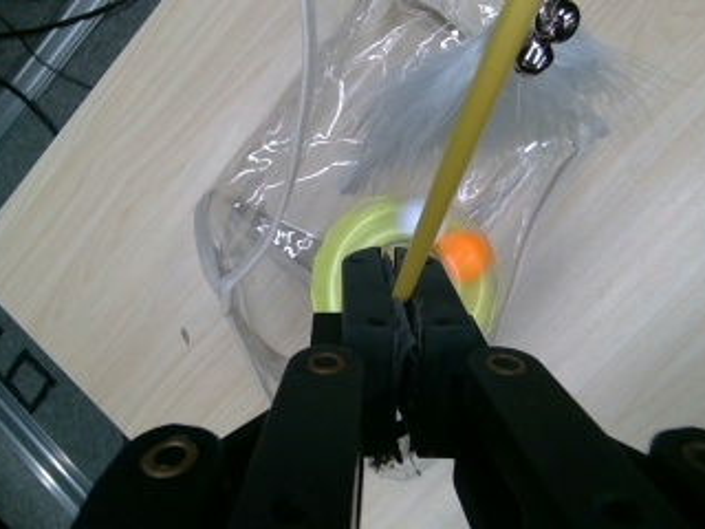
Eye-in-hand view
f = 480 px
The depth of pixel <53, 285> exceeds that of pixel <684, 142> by 0.073 metres.
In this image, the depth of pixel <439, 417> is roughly 0.086 metres.
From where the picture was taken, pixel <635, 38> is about 0.377 metres away.
